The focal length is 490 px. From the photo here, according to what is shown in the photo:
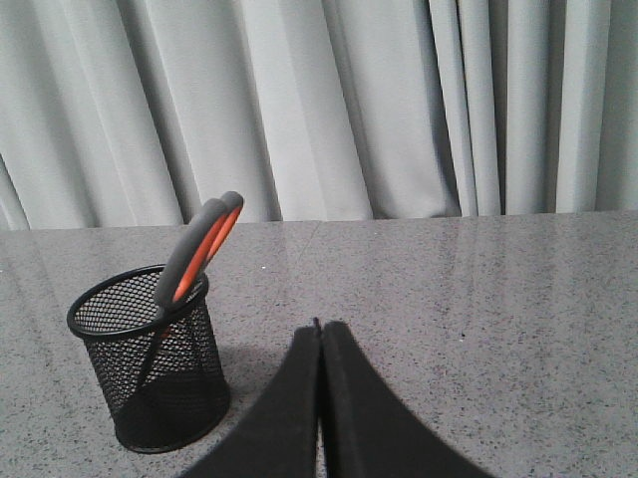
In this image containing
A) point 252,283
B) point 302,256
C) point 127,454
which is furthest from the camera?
point 302,256

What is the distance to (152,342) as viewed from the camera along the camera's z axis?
11.50 inches

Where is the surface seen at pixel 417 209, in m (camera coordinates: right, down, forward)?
(0.132, -0.027, 0.683)

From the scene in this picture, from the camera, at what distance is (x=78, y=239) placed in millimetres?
718

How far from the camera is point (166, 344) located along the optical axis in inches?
11.75

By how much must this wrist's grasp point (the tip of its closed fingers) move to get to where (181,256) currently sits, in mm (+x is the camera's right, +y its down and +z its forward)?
(-74, -17, 136)

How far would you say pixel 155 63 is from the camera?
67.3 centimetres

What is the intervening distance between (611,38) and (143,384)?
0.59 metres

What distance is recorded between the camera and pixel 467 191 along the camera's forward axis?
0.63 metres

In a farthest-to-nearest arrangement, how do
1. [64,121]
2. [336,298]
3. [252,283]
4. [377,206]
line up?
[64,121]
[377,206]
[252,283]
[336,298]

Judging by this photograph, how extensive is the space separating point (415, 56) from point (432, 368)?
389 mm

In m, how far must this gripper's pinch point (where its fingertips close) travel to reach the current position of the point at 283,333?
0.32

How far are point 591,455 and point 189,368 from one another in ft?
0.80

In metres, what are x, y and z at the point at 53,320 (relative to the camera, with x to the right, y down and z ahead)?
(-0.277, 0.094, 0.507)

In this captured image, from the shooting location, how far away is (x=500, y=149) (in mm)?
629

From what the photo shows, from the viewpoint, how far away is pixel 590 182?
60.6 cm

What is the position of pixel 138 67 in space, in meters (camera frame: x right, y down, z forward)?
(-0.257, -0.225, 0.685)

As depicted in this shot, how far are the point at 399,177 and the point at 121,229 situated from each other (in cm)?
41.9

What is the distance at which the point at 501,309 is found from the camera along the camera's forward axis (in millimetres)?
424

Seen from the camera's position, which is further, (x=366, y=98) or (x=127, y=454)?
(x=366, y=98)

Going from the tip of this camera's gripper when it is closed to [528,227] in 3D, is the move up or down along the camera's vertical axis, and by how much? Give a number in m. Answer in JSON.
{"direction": "up", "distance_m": 0.033}

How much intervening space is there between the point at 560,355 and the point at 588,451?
89mm

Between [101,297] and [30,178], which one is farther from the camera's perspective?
[30,178]

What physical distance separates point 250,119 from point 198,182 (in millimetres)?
117

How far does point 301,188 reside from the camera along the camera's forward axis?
2.189 ft

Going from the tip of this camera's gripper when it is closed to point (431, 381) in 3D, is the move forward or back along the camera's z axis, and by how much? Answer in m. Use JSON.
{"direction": "forward", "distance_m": 0.236}

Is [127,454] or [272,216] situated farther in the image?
[272,216]
